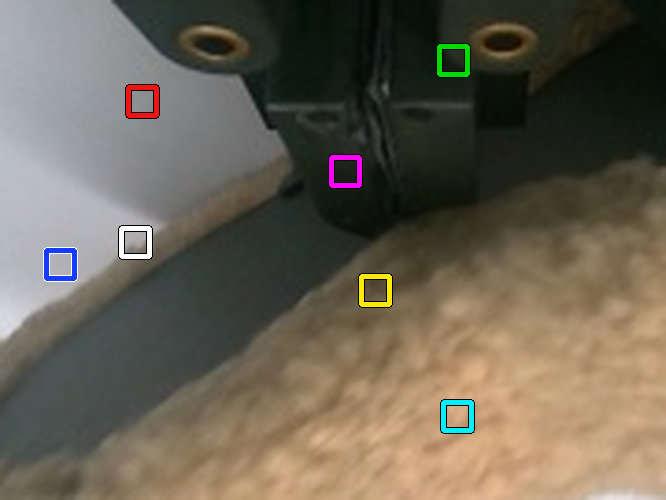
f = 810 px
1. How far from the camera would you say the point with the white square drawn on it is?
8.4 inches.
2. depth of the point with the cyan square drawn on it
3.8 inches.
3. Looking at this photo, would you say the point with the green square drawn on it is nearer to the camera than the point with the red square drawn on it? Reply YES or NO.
YES.
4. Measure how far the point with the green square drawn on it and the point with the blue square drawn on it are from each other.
6.6 inches.
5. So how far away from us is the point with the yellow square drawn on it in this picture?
3.5 inches.
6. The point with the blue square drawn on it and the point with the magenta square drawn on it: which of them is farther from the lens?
The point with the blue square drawn on it.
